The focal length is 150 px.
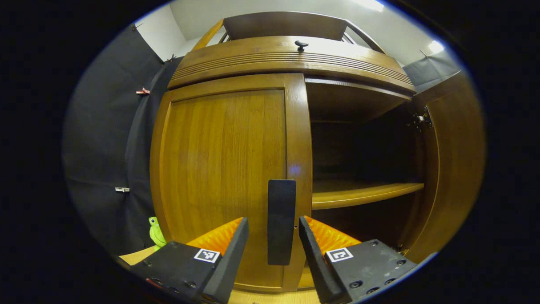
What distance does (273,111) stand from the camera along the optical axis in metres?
0.199

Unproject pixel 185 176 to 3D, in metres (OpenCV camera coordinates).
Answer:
(-0.137, 0.044, 0.198)

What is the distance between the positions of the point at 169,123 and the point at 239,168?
16.6 centimetres

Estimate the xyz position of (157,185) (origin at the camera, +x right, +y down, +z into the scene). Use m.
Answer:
(-0.202, 0.069, 0.190)

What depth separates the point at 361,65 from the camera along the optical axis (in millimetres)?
192

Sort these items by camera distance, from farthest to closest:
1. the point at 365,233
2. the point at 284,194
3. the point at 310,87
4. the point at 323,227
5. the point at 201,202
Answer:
the point at 365,233, the point at 310,87, the point at 201,202, the point at 284,194, the point at 323,227

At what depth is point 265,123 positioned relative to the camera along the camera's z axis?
0.651 feet

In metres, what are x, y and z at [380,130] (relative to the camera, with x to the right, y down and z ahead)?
(0.346, -0.077, 0.340)

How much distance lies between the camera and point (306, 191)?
179mm

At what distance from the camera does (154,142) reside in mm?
199

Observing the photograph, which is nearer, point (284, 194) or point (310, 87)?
point (284, 194)

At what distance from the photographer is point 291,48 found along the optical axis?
21.3cm

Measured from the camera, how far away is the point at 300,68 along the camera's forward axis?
0.202 metres

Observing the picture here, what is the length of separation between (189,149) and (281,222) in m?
0.181

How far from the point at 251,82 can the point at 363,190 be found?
0.318m

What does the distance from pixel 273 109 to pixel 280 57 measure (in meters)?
0.131

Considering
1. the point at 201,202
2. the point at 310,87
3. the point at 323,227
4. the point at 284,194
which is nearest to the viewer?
the point at 323,227

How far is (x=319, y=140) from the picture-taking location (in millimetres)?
591

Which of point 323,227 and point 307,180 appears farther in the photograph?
point 307,180

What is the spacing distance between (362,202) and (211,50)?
46.7cm

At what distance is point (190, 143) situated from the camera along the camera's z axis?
20.3cm

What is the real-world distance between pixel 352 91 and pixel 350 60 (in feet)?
0.258

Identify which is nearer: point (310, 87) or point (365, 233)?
point (310, 87)
